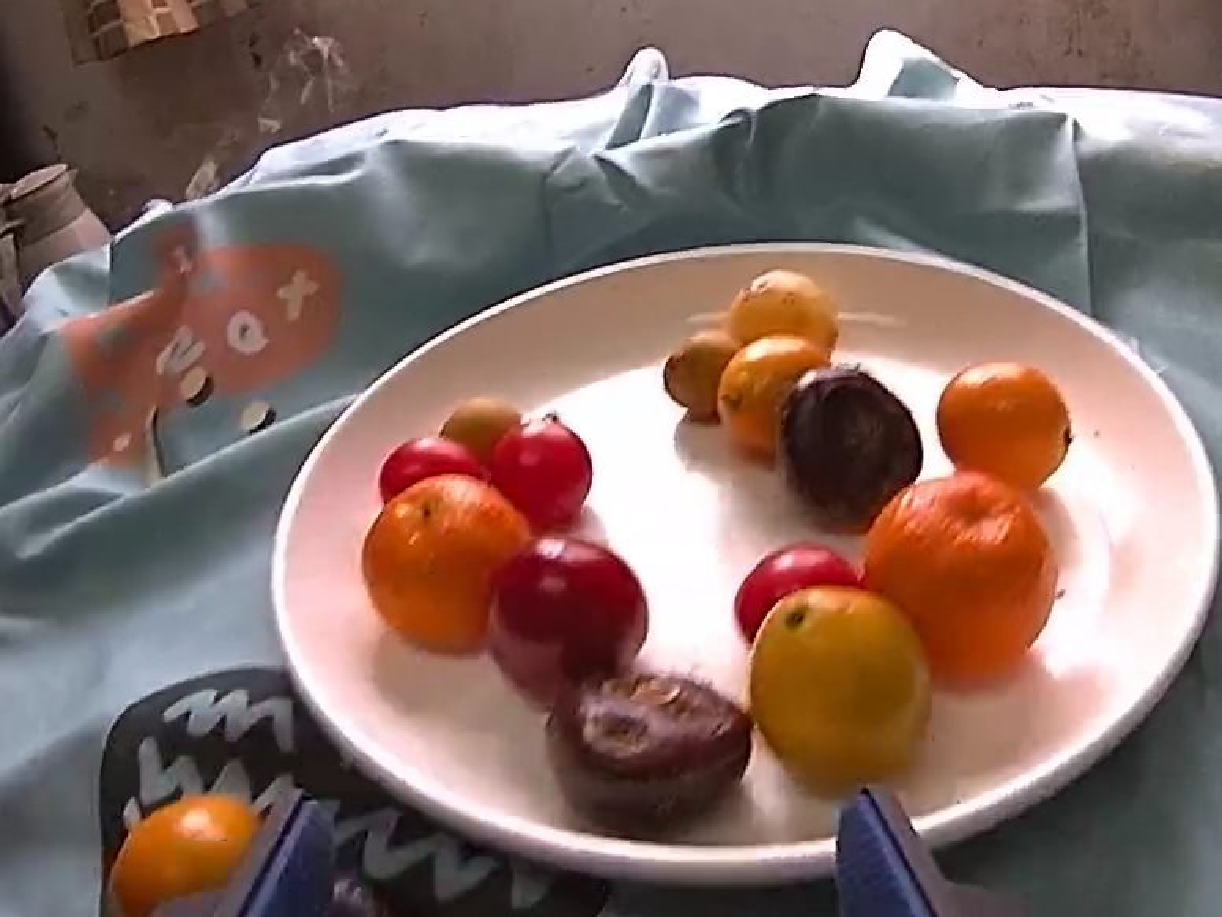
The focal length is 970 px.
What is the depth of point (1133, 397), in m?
0.246
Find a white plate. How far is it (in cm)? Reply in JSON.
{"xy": [679, 501], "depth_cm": 28.5}
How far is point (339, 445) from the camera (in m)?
0.292
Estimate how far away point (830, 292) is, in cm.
32.9
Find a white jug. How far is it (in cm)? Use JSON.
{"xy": [32, 224], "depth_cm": 88.1}
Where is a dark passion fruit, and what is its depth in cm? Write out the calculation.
Location: (644, 750)
Endpoints: (555, 771), (749, 723)
Size in pixels = sqrt((749 - 555)^2 + (771 - 723)^2) = 200 px
Physical size: about 4.0 cm
Distance = focal length * physical size / size in pixels = 970 * 4.0 / 200 = 19.4 cm
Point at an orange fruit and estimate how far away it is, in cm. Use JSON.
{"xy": [959, 550], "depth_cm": 19.6}
